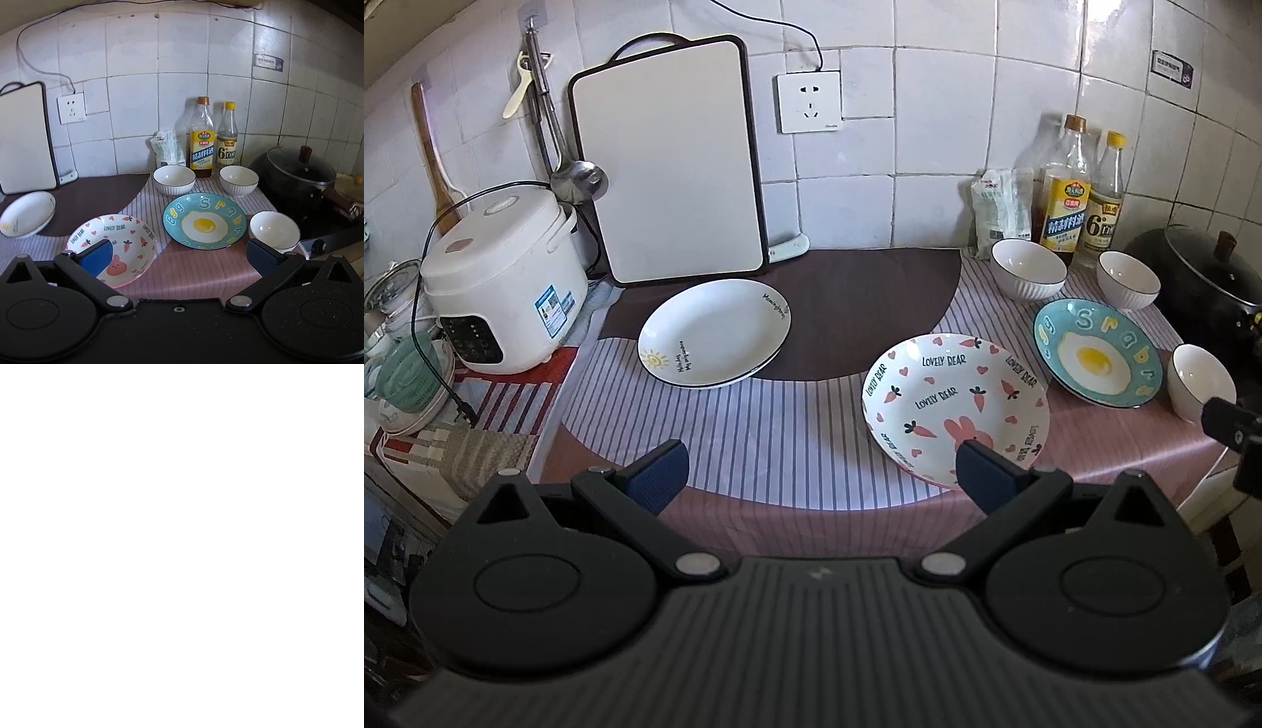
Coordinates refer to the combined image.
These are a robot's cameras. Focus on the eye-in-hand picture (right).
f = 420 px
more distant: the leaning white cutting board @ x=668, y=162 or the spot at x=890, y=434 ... The leaning white cutting board @ x=668, y=162.
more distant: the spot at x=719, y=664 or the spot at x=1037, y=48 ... The spot at x=1037, y=48.
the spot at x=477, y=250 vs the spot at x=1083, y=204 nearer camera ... The spot at x=477, y=250.
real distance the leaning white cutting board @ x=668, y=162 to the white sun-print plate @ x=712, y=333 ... 0.26 m.
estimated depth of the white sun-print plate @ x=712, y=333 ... 0.54 m.
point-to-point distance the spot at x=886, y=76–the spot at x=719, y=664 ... 0.62 m.
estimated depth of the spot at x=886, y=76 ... 0.48 m.
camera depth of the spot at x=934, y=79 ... 0.48 m.
